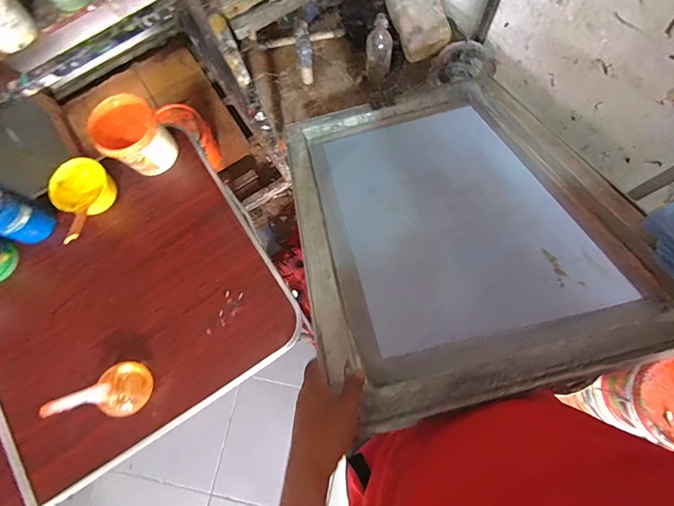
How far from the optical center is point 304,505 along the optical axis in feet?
1.13

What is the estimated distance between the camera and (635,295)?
0.45 meters

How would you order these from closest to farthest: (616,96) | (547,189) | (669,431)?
(547,189)
(669,431)
(616,96)

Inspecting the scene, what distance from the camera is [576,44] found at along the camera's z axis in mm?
1038

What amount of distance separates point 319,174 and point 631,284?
0.53 metres

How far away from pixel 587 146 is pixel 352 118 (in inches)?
32.59

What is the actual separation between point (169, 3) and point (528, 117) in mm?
826

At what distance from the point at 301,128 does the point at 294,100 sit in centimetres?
69.8

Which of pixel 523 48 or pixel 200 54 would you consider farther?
pixel 200 54

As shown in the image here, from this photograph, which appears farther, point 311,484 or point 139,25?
point 139,25

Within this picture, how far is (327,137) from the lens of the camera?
2.690 feet

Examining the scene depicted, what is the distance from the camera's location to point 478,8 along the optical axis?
132.4 cm

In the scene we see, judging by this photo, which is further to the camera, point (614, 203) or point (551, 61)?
point (551, 61)

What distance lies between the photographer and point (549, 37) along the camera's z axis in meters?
1.10

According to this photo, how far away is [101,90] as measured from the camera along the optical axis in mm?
1543

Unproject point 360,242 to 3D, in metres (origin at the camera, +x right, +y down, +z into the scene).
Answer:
(0.038, -0.017, 0.601)

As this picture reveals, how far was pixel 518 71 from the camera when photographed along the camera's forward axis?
4.185ft

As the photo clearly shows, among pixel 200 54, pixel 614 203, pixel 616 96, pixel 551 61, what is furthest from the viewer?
pixel 200 54

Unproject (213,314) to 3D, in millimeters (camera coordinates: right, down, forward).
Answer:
(-247, 124, 767)

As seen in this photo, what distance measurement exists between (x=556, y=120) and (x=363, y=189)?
940mm

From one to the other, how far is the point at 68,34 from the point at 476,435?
1999 millimetres

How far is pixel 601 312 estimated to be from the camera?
44.3cm

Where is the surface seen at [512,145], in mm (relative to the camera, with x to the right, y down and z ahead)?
(327, -200, 690)
